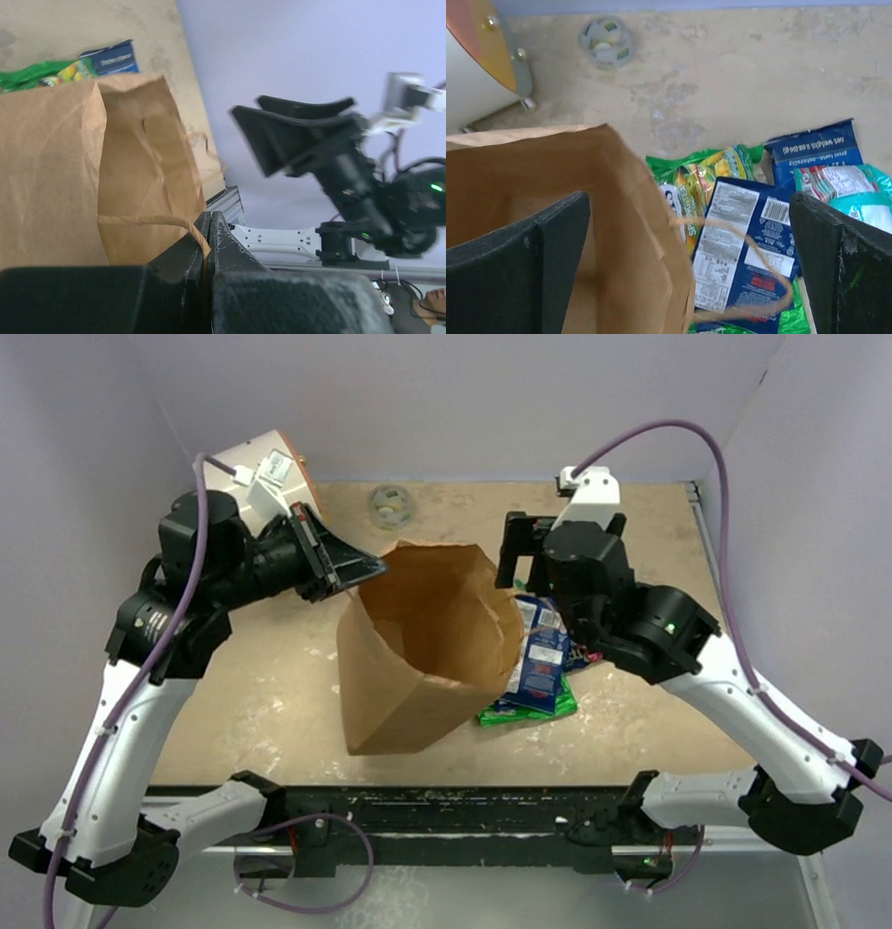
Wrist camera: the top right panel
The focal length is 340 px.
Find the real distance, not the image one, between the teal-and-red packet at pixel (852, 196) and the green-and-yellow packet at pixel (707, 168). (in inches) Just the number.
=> 7.9
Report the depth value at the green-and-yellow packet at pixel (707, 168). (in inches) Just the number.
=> 18.4
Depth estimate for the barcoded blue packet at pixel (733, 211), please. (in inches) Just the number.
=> 16.9
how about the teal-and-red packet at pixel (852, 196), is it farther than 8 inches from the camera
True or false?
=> True
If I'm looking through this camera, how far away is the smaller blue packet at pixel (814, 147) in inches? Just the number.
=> 19.4
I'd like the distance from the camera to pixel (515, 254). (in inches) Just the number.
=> 3.6
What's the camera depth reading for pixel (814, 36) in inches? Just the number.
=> 23.3
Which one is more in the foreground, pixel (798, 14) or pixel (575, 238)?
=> pixel (575, 238)
